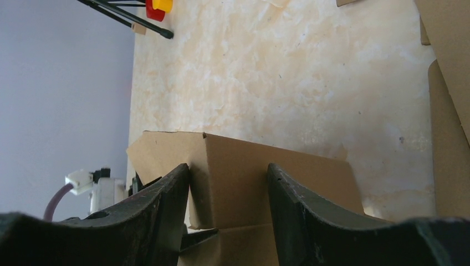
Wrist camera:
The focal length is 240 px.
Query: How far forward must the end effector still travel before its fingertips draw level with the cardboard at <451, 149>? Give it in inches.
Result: I'd say 1 in.
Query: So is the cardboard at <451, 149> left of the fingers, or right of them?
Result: Looks like right.
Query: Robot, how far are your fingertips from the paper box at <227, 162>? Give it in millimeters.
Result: roughly 17 mm
